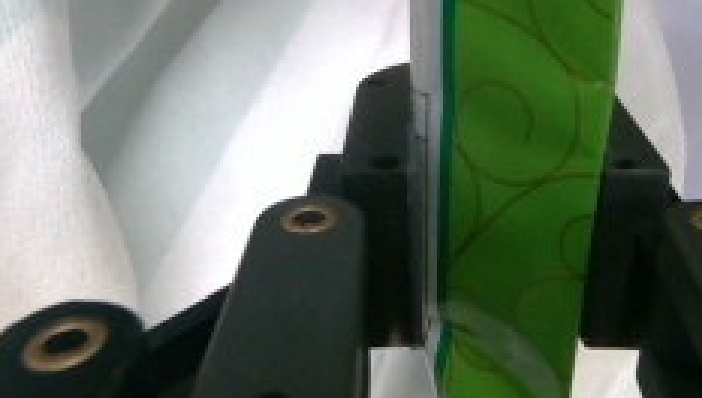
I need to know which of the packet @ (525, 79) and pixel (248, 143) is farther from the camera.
pixel (248, 143)
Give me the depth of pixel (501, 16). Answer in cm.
7.3 cm
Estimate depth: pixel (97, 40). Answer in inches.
9.2 in
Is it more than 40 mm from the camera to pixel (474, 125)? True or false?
true
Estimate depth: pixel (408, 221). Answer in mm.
86 mm
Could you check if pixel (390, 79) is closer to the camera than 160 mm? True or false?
true
